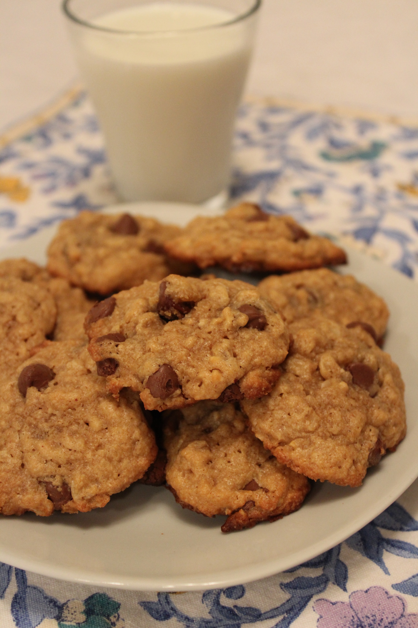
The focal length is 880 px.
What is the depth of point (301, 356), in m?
0.314
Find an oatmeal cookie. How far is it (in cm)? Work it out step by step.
Location: (188, 341)
Edges: (89, 337), (286, 343)
Size in the image = √((286 - 89)² + (343 - 337)²) = 197 px
Actual size ≈ 6.7 cm
Distance = focal length × actual size / size in the image = 880 × 6.7 / 197 = 29.9 cm
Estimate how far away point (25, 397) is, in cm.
30.9
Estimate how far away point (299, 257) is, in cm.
36.9
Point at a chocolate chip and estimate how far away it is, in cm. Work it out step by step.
Location: (171, 306)
Edges: (158, 296), (185, 314)
Size in the image = √((185 - 158)² + (314 - 296)²) = 32 px
Actual size ≈ 1.1 cm
Distance = focal length × actual size / size in the image = 880 × 1.1 / 32 = 30.3 cm
